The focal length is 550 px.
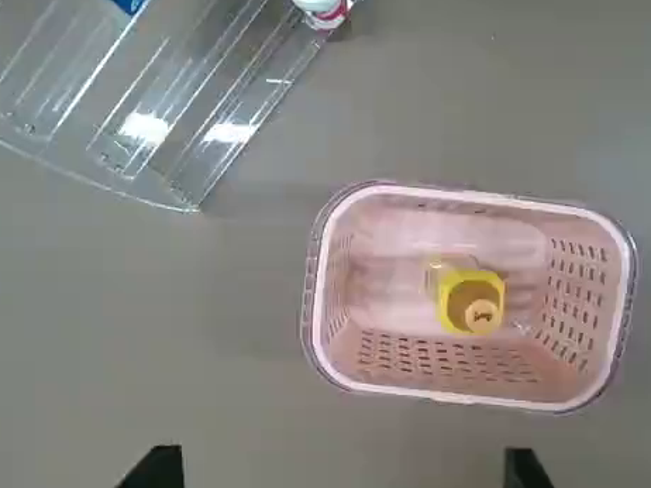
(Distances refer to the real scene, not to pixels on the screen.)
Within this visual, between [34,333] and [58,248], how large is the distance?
0.114 m

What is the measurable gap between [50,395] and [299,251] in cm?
37.4

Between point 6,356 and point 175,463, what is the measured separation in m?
0.688

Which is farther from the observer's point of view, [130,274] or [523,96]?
[130,274]

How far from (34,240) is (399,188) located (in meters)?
0.476

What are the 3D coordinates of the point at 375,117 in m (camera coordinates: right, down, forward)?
(0.060, -0.149, 0.655)

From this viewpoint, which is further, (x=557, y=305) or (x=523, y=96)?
(x=523, y=96)

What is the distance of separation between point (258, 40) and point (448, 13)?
222mm

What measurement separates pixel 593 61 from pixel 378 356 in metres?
0.425

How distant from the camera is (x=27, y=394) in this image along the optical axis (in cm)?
72.3

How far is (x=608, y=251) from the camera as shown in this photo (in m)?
0.492

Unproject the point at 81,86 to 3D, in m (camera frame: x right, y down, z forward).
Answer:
(-0.280, -0.180, 0.667)

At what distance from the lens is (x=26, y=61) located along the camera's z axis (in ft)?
2.198

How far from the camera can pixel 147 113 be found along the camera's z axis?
0.668 metres

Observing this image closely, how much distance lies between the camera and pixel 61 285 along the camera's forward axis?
0.707 m

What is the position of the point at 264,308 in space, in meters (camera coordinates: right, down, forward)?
(-0.075, 0.080, 0.686)

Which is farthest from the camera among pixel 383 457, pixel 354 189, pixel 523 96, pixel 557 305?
pixel 383 457

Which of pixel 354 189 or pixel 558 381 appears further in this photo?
pixel 558 381

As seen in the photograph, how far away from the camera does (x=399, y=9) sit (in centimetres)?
64.2

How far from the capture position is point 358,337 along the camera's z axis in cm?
62.2

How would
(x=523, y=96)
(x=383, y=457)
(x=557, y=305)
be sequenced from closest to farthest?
(x=557, y=305) < (x=523, y=96) < (x=383, y=457)

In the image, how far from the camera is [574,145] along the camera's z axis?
63.6 cm

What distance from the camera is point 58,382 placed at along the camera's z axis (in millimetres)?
718
